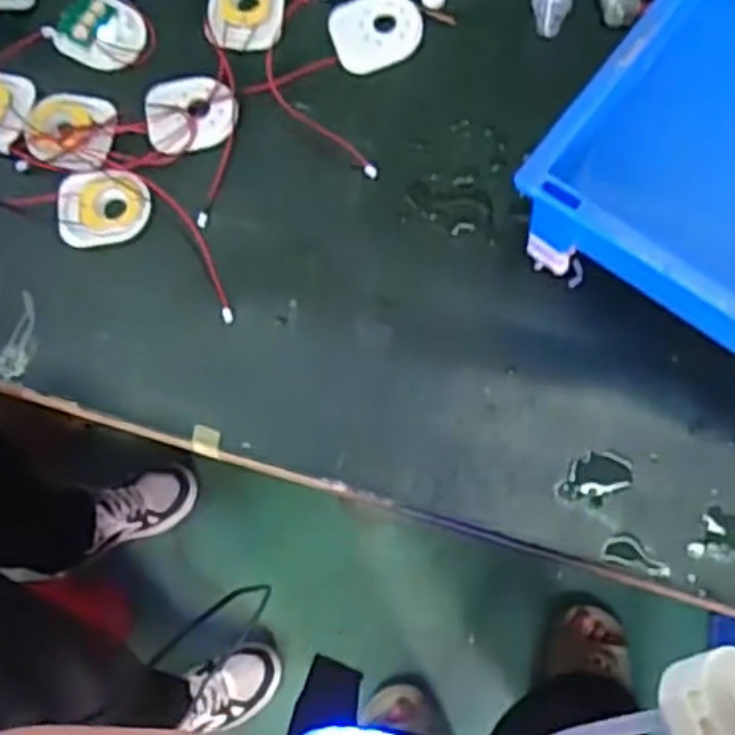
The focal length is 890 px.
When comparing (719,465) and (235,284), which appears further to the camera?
(235,284)

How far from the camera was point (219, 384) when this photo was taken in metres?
0.553

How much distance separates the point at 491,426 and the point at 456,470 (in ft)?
0.111

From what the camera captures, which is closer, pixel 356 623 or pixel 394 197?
pixel 394 197

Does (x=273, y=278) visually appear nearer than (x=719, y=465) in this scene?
No

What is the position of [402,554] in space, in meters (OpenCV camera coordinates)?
(0.052, 0.277, 1.298)

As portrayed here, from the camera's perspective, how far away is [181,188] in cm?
59.2

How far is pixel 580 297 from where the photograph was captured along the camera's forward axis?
0.556 meters

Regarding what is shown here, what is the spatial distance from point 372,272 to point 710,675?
1.290 ft

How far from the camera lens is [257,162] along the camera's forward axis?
593 mm

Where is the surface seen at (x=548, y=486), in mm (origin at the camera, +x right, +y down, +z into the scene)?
(107, 70, 518)

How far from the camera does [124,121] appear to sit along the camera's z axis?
1.983ft

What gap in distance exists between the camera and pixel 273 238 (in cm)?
57.9

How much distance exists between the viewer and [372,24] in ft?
2.018

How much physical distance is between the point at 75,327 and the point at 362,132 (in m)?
0.221

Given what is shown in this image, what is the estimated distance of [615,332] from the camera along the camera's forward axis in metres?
0.549

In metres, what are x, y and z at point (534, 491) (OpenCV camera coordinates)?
(0.098, 0.073, 0.519)

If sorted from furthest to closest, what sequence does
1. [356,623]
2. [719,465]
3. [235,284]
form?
[356,623] → [235,284] → [719,465]

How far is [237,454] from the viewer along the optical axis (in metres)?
0.542

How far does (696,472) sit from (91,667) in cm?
53.7

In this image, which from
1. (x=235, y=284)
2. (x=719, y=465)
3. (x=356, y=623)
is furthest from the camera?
(x=356, y=623)

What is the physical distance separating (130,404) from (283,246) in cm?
13.6

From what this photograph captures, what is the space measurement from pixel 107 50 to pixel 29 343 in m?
0.205
